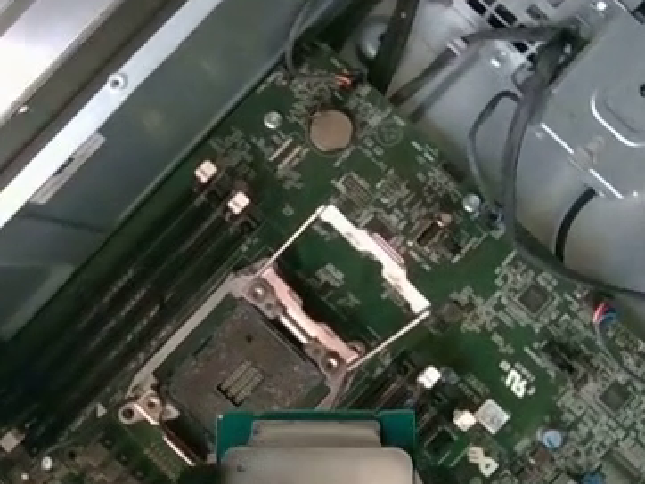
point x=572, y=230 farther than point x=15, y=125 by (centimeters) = 17.2
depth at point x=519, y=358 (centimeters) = 33.5
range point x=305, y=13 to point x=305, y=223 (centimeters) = 9.4
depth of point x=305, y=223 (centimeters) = 32.9
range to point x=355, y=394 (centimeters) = 33.1
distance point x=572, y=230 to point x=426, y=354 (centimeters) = 9.5
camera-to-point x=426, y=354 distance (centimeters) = 33.3
